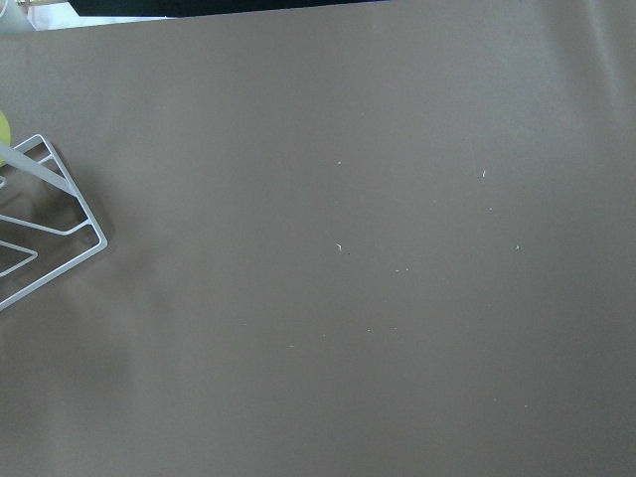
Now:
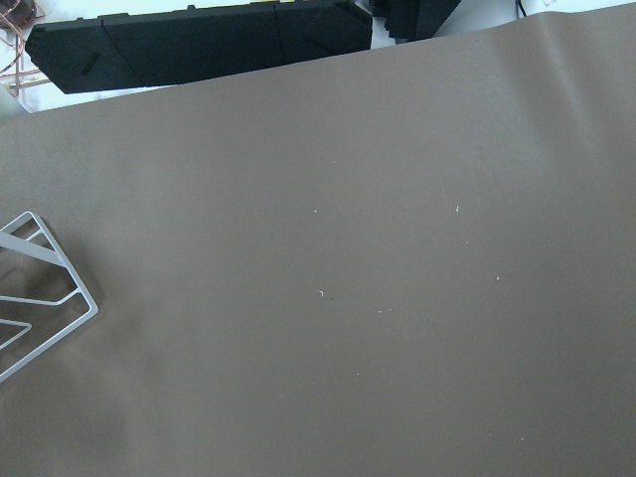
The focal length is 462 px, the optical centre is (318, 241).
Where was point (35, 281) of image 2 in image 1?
[42, 210]
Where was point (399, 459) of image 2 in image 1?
[404, 416]
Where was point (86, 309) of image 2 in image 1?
[95, 242]
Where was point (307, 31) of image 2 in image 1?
out of view
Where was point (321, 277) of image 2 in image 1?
[340, 231]
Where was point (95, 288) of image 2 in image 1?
[105, 222]
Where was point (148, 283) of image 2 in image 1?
[161, 221]
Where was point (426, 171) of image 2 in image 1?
[456, 132]
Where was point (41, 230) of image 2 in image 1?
[51, 155]
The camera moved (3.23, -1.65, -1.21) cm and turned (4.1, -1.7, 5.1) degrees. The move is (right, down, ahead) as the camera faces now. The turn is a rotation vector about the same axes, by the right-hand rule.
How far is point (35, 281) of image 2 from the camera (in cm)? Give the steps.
In image 1: (42, 210)
Lens distortion: small
With the camera's turn undone = (42, 210) rotated by (-4.1, 1.7, -5.1) degrees = (60, 267)
Parallax in x = 60 - 35 = 25 px
Pixels from centre = 60 - 318 = -258 px
Depth = (focal length * move right - pixels from centre * move ahead) / parallax = (462 * 3.23 - (-258) * (-1.21)) / 25 = (1492.26 - 312.18) / 25 = 1180.08 / 25 = 47.2 cm
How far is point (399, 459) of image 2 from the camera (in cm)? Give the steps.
In image 1: (404, 416)
Lens distortion: small
With the camera's turn undone = (404, 416) rotated by (-4.1, 1.7, -5.1) degrees = (438, 447)
Parallax in x = 438 - 399 = 39 px
Pixels from centre = 438 - 318 = 120 px
Depth = (focal length * move right - pixels from centre * move ahead) / parallax = (462 * 3.23 - 120 * (-1.21)) / 39 = (1492.26 - (-145.2)) / 39 = 1637.46 / 39 = 42.0 cm
